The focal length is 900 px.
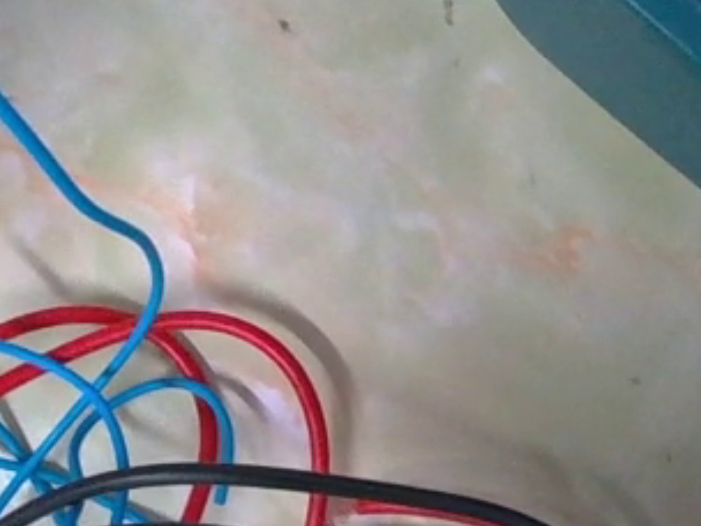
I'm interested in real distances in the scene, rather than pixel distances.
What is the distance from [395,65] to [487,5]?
0.020 m

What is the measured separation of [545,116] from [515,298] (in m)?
0.034

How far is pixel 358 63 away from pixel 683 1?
0.079 meters

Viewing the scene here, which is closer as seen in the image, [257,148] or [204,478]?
[204,478]

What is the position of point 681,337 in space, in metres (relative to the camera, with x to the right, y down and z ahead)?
(0.060, 0.014, 0.160)

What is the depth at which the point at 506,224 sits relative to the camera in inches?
6.43

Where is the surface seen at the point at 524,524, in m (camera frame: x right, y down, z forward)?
(0.029, 0.044, 0.147)

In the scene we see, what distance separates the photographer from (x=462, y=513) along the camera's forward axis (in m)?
0.148

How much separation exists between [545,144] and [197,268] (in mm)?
67

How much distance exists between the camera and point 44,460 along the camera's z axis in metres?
0.163

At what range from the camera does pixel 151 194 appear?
0.167 meters

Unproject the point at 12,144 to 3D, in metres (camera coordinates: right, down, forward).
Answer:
(-0.061, -0.021, 0.169)

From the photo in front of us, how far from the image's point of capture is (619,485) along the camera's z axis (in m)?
0.157

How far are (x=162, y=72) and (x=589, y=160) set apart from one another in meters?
0.080

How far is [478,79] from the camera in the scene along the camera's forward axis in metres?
0.167

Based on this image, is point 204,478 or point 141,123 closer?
point 204,478

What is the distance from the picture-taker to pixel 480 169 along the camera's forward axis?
16.5 centimetres

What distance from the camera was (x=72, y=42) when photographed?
0.561ft

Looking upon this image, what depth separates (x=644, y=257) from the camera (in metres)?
0.162

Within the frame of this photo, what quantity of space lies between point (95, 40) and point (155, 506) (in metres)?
0.086
